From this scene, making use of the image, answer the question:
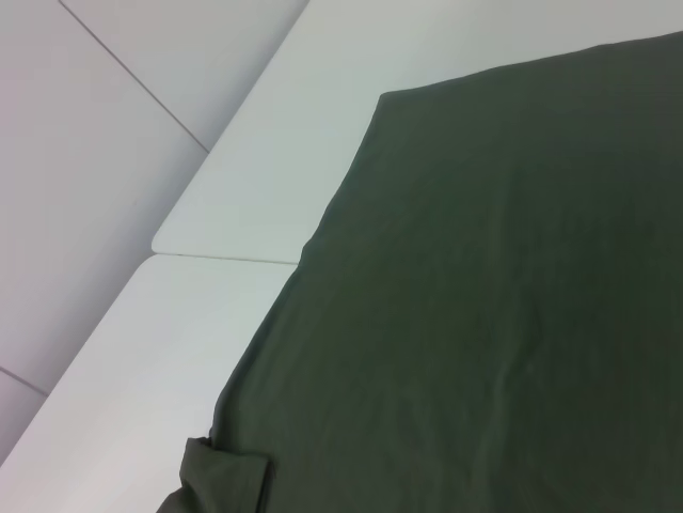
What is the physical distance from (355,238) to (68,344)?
1.544 ft

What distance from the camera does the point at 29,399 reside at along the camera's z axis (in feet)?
2.735

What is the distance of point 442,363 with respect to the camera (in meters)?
0.469

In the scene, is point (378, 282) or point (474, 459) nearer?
point (474, 459)

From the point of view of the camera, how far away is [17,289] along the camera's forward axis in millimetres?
808

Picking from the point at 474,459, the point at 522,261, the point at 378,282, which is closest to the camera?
the point at 474,459

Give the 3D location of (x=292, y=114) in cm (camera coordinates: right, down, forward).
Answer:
(-7.2, -19.0, 85.6)

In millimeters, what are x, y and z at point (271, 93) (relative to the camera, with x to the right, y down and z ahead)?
(-110, -238, 936)

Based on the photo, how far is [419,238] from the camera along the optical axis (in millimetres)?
565

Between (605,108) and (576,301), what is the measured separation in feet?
0.622

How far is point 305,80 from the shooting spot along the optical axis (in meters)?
0.896

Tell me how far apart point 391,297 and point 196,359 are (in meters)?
0.225

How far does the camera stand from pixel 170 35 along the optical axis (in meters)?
0.907

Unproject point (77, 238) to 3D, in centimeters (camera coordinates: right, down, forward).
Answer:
(-35.4, -2.6, 85.3)

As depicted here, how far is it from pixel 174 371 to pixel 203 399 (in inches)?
2.74

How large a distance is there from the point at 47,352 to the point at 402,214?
53.0 cm

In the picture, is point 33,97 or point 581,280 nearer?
point 581,280

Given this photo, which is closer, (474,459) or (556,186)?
(474,459)

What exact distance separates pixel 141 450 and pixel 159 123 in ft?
1.593

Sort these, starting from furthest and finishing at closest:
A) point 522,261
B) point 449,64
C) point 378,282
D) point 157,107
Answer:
point 157,107 > point 449,64 > point 378,282 > point 522,261

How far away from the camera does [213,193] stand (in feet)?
2.786

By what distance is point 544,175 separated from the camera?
0.525 metres

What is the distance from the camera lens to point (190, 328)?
68.7cm
